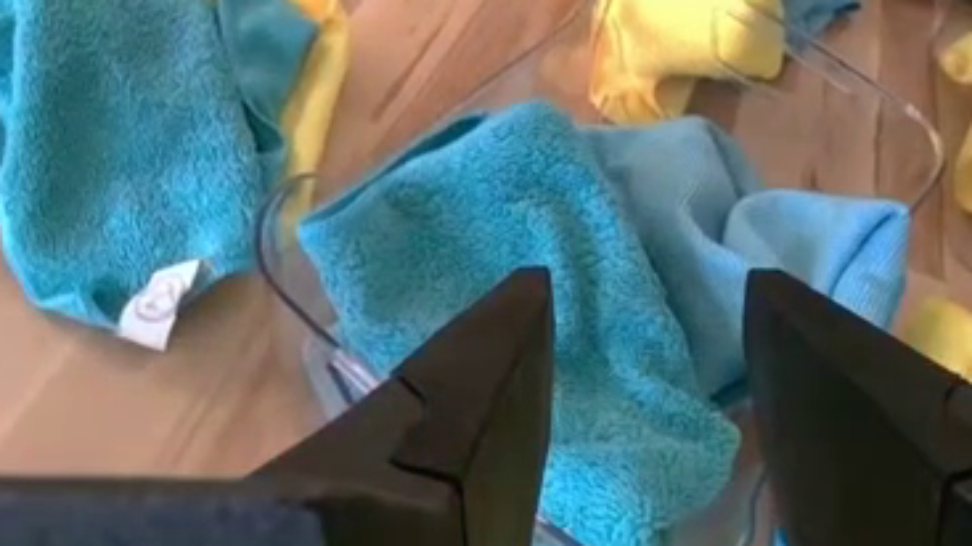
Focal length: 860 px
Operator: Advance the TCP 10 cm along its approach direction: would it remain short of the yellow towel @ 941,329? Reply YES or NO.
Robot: YES
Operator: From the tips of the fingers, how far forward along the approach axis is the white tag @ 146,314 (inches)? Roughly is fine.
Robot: Around 7 in
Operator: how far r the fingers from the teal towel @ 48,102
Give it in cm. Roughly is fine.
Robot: Around 31 cm
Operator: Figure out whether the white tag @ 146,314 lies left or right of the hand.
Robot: Left
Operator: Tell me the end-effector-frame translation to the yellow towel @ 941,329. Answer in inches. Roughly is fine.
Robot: Right 5 in, then down 5 in, then forward 8 in
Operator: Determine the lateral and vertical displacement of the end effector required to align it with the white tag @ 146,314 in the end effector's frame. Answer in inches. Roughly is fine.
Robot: Left 7 in, then down 4 in
